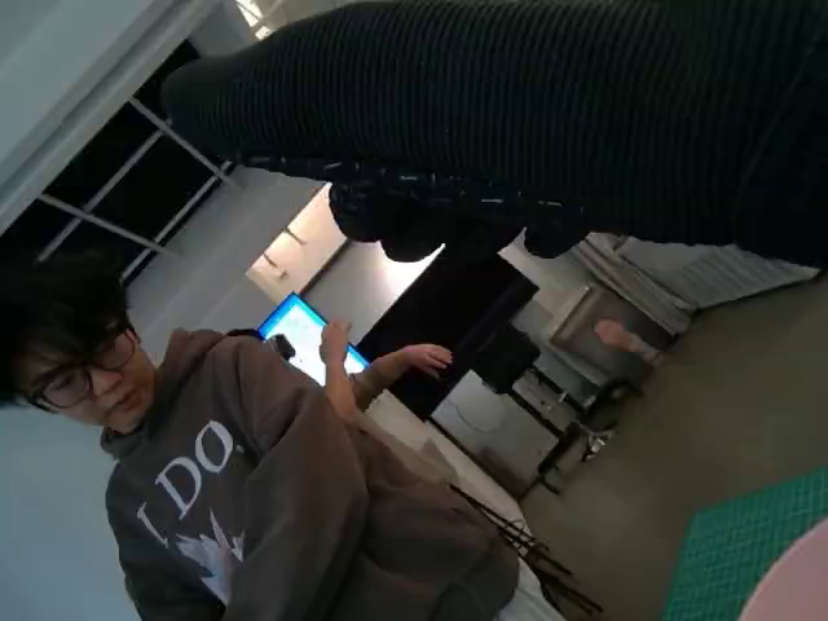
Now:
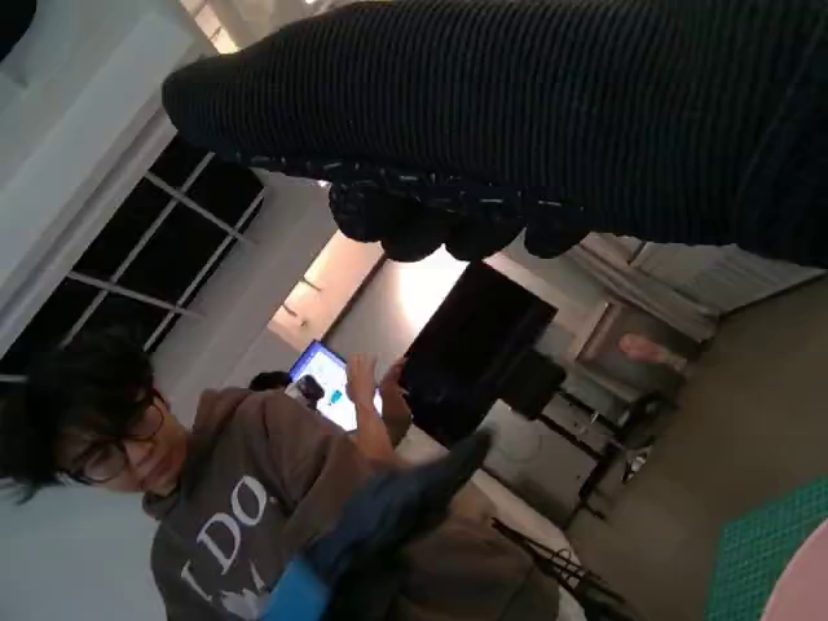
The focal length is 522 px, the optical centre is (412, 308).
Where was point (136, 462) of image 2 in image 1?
[101, 392]
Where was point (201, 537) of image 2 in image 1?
[159, 479]
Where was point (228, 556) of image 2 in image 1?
[187, 501]
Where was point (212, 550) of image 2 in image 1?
[171, 493]
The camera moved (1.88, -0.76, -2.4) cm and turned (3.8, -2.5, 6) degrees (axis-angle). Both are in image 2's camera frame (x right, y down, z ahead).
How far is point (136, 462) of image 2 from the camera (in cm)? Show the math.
Same point in image 1: (101, 392)
Lens distortion: small
With the camera's turn undone = (101, 392) rotated by (-3.8, 2.5, -6) degrees = (139, 456)
Shift in y = 456 − 462 = -6 px, too small to triangulate
Depth by eye ≈ 64.2 cm
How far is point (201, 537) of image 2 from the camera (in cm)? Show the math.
Same point in image 1: (159, 479)
Lens distortion: small
With the camera's turn undone = (159, 479) rotated by (-3.8, 2.5, -6) degrees = (201, 539)
Shift in y = 539 − 537 = 2 px, too small to triangulate
Depth by eye ≈ 69.7 cm
